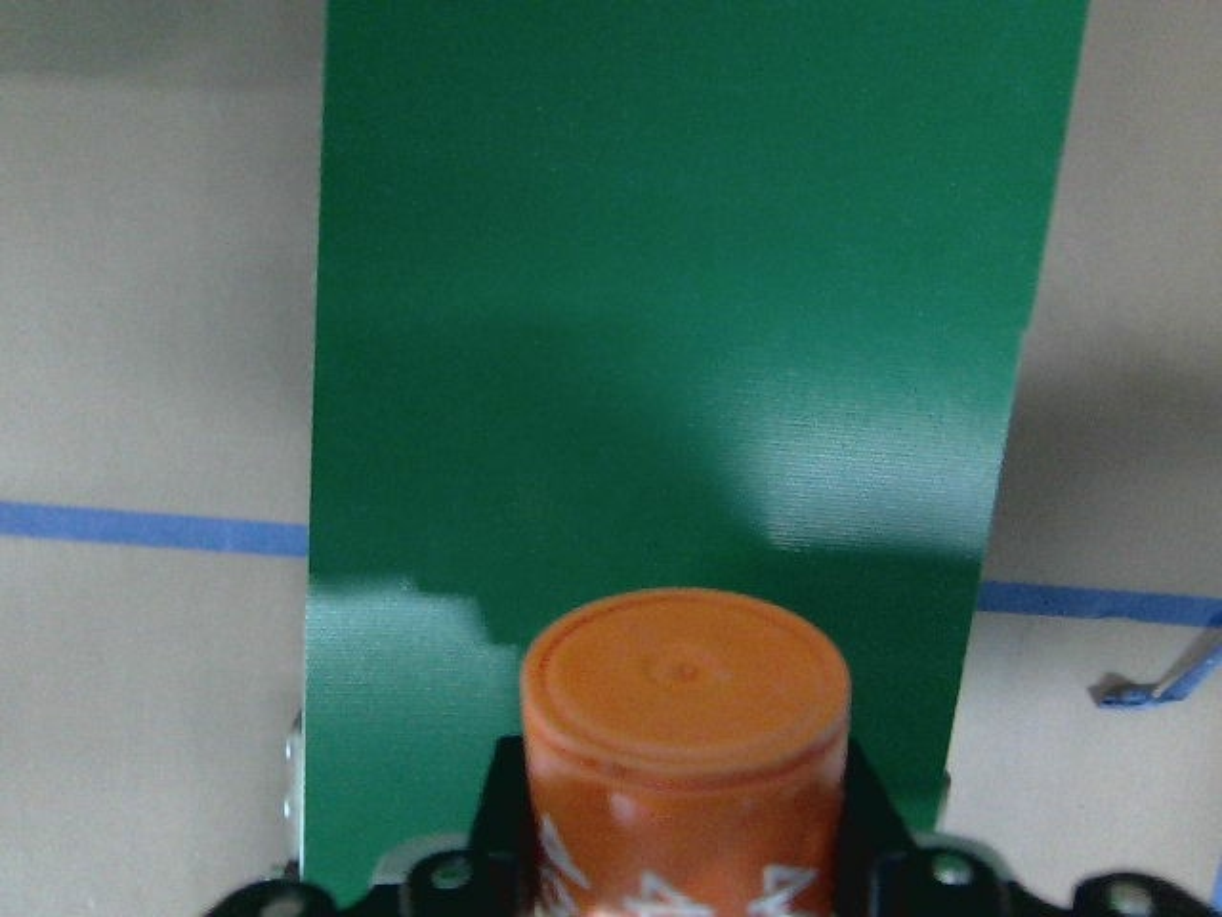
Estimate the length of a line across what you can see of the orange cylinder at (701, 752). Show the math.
True size ≈ 4.4 cm
Opposite edges: (527, 752), (844, 752)
Size in the image = 844 - 527 = 317 px
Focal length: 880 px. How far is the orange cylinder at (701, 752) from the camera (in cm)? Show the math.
Depth = focal length · true size / size in the image = 880 · 4.4 / 317 = 12.2 cm
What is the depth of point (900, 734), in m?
0.20
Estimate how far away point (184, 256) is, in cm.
23.8
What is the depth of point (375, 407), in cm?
17.6
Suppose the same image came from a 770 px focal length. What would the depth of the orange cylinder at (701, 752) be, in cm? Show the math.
Depth = focal length · true size / size in the image = 770 · 4.4 / 317 = 10.7 cm
